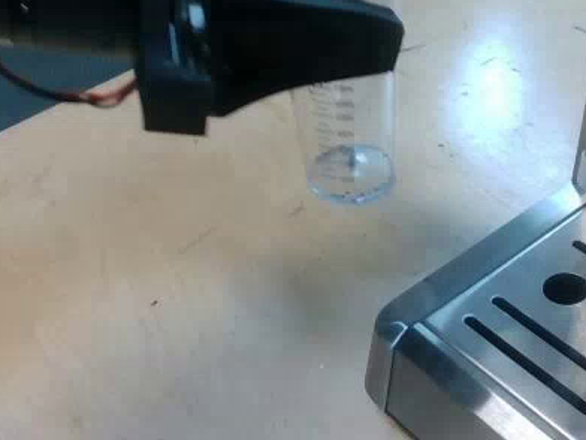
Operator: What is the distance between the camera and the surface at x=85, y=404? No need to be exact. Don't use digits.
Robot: forty-four centimetres
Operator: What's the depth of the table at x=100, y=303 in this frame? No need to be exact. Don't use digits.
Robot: forty-nine centimetres
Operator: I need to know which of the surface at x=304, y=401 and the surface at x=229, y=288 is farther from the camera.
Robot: the surface at x=229, y=288
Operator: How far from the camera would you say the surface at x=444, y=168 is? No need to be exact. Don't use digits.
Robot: fifty-three centimetres
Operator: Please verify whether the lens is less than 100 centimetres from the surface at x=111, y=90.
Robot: yes
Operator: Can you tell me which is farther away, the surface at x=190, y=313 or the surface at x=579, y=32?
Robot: the surface at x=579, y=32
